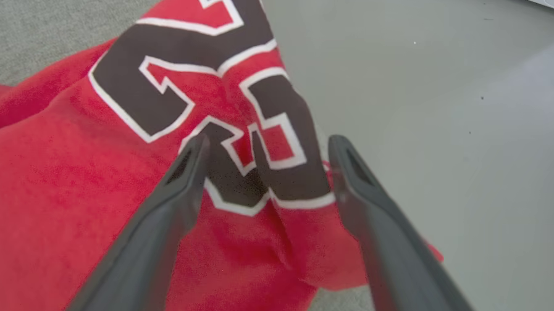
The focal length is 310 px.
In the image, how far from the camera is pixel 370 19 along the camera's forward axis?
0.527 metres

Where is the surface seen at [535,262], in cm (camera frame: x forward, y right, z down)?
(43.7, 36.3, 15.0)

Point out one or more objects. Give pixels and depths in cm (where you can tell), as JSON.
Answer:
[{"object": "black-and-white number", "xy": [191, 56]}, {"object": "grey floor", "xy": [458, 124], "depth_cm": 48.5}]

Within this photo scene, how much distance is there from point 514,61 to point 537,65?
0.153 ft

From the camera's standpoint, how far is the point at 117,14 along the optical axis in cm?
15.2

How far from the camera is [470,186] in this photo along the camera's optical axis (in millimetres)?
458

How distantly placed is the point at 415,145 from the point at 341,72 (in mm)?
163

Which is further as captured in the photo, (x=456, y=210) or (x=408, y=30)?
(x=408, y=30)

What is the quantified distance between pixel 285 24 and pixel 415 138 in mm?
286

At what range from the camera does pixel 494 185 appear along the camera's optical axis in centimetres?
46.4

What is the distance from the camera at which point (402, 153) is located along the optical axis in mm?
458

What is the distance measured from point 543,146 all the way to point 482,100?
120 millimetres

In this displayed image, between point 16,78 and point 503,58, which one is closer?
point 16,78

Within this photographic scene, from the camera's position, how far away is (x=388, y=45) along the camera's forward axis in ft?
1.686

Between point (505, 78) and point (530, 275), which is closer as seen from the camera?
point (530, 275)

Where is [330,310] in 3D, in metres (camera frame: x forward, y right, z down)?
(0.125, 0.021, 0.061)

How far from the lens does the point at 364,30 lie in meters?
0.519

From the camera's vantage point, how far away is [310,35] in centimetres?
50.7
